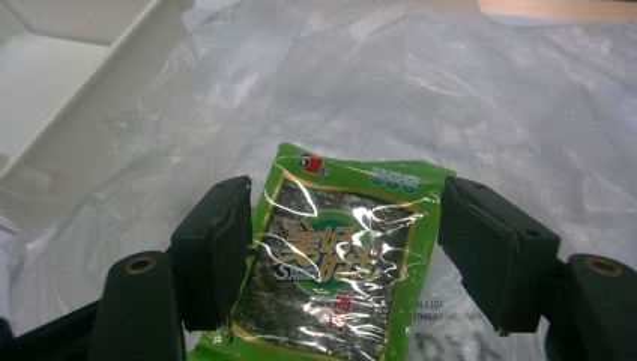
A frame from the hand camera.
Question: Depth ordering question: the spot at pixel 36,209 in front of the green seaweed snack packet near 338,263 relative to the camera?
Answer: no

